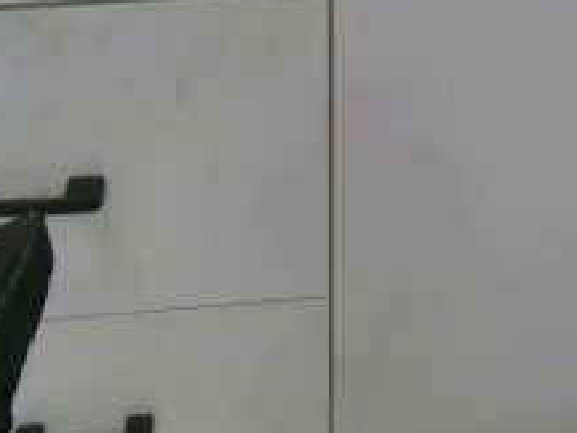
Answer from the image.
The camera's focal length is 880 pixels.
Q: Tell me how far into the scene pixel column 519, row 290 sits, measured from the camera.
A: 615 millimeters or so.
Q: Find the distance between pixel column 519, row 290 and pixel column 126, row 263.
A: Approximately 272 millimeters.
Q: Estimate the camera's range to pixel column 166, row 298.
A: Close to 592 millimeters.
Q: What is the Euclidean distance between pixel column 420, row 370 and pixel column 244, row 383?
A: It comes to 133 millimeters.
